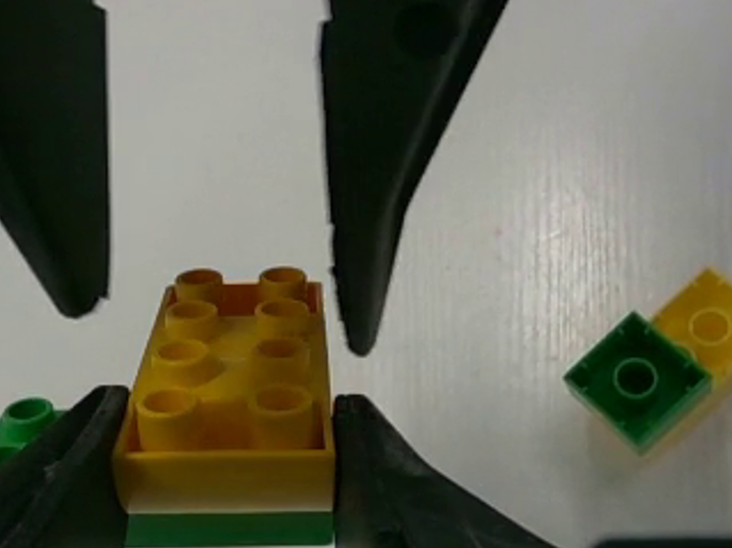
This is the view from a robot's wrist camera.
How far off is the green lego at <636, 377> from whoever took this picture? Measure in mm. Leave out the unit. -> 283
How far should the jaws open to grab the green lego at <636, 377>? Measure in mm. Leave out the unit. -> 34
